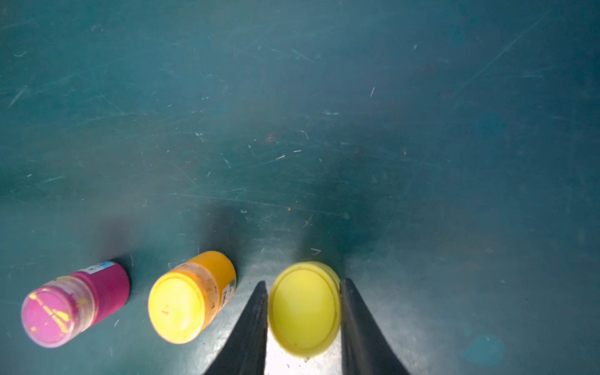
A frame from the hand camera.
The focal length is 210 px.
depth of the capped pink jar at (72, 305): 11.7 cm
the capped orange jar at (190, 297) depth value: 10.4 cm
measured depth of point (485, 313): 11.2 cm
distance camera to point (289, 310): 9.0 cm
distance point (183, 169) to the capped pink jar at (72, 305): 8.9 cm
point (539, 253) depth from viewpoint: 10.9 cm
